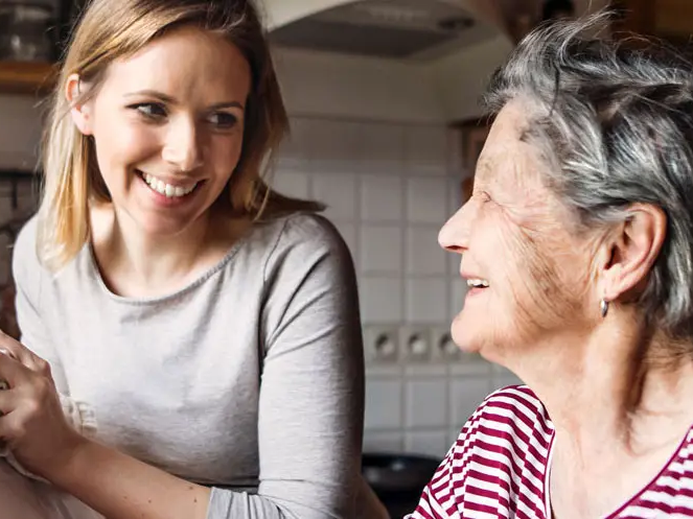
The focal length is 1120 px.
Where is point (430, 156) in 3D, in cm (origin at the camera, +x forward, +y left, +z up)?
(136, -10, 13)

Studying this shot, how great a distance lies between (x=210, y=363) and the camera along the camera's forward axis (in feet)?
3.13

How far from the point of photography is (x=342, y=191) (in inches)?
53.0

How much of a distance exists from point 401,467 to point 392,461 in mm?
29

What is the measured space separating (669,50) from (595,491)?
0.30 m

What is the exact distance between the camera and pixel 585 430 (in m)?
0.78

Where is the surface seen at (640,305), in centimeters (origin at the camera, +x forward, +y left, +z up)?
(73, -19, -3)

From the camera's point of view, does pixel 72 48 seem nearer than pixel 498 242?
No

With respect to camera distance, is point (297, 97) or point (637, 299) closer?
point (637, 299)

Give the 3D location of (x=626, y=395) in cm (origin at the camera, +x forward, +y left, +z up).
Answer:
(75, -19, -9)

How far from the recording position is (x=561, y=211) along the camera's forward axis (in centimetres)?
73

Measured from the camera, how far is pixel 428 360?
144cm

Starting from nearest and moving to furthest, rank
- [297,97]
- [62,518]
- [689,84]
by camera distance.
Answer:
1. [689,84]
2. [62,518]
3. [297,97]

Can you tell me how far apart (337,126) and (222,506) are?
56cm

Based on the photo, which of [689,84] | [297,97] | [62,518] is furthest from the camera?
[297,97]

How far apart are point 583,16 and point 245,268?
0.34m

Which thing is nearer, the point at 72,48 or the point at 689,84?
the point at 689,84

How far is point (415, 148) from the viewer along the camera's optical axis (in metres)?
1.37

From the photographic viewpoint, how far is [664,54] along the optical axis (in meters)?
0.73

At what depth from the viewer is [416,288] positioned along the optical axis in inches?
55.7

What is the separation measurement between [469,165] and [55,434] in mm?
649

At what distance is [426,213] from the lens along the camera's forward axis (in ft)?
4.57

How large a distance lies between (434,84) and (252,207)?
45 centimetres
